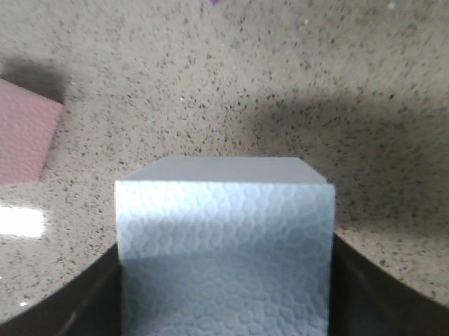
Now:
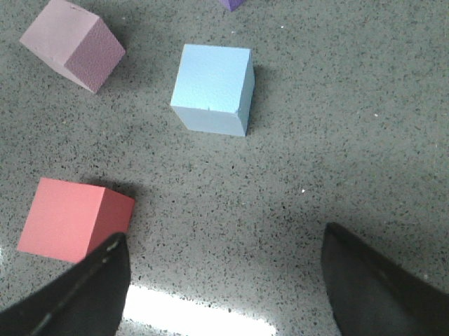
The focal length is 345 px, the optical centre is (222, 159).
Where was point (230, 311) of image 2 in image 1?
out of view
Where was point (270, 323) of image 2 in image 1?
out of view
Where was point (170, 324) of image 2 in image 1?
out of view
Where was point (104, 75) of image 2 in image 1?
[41, 154]
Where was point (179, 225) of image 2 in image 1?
out of view
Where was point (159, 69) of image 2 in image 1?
[121, 130]
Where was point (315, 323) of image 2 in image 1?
out of view
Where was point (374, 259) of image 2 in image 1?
on the gripper
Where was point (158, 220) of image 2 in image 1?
out of view
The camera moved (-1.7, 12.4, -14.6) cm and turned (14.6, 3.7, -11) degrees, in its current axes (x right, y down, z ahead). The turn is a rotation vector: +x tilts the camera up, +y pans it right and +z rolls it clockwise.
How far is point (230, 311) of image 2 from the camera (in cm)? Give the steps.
Same point in image 1: out of view, so can't triangulate
Depth ≈ 29.7 cm
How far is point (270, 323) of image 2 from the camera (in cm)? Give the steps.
Same point in image 1: out of view, so can't triangulate
Depth ≈ 28.9 cm
